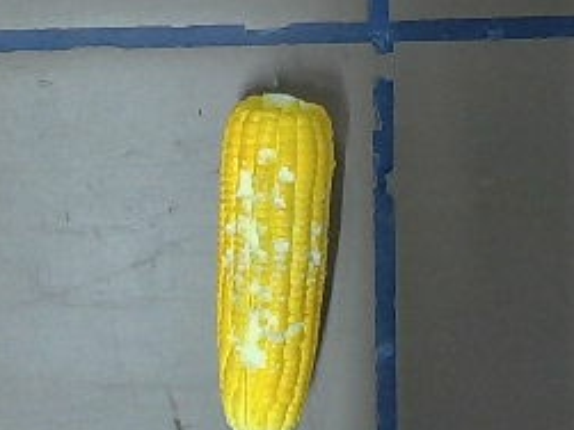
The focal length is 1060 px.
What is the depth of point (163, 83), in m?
0.49
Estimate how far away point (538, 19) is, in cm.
47.9
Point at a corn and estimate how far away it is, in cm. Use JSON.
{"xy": [280, 136], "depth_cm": 44.9}
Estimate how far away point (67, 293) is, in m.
0.50
